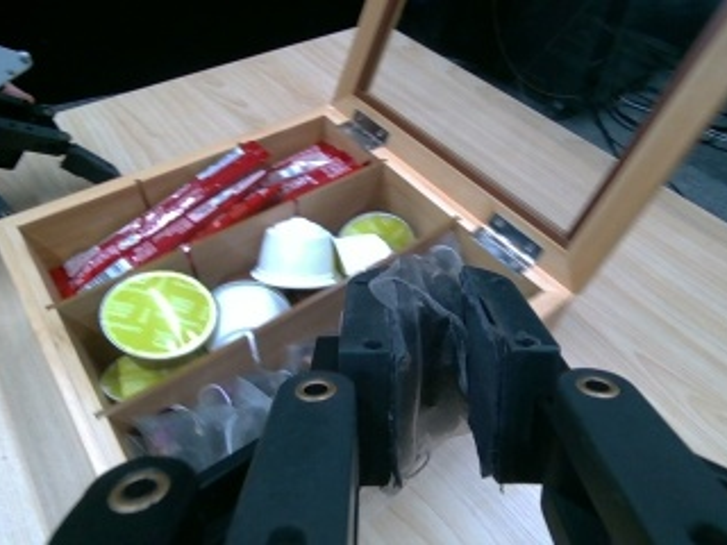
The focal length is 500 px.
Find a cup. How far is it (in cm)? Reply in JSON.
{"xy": [298, 257], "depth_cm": 27.6}
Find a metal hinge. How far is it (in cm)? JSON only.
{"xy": [510, 244], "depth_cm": 28.5}
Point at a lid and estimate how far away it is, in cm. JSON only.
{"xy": [157, 307], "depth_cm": 24.6}
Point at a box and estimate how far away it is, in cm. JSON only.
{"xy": [503, 189], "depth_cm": 29.2}
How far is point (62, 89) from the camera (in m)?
1.32
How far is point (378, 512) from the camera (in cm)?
25.5
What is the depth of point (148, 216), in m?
0.30
